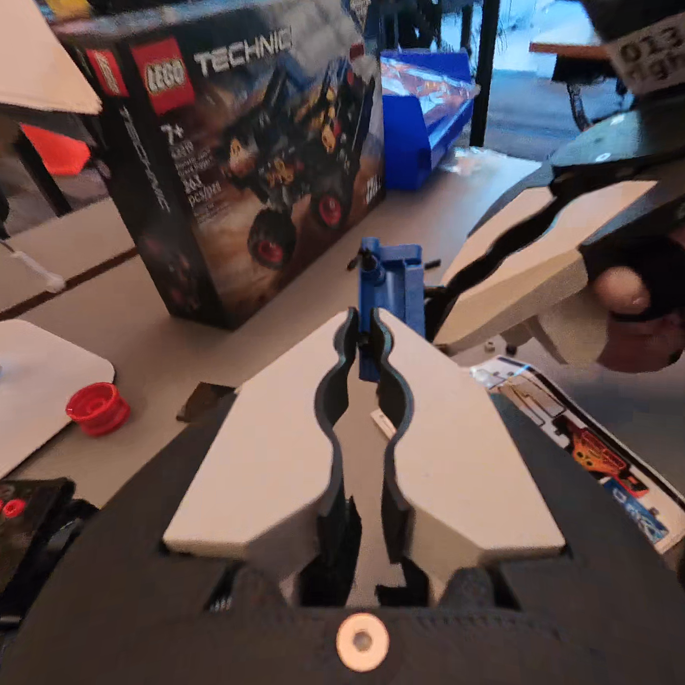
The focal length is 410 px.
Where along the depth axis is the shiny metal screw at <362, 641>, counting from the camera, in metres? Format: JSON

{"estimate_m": 0.050}

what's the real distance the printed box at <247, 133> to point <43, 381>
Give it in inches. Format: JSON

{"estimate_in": 9.2}

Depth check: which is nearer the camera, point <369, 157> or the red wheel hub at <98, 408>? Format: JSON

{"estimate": "red wheel hub at <98, 408>"}

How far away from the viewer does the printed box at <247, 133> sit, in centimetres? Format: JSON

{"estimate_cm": 29.1}

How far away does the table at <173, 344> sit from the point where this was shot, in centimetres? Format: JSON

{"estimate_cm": 33.7}

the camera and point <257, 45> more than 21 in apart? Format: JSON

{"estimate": false}

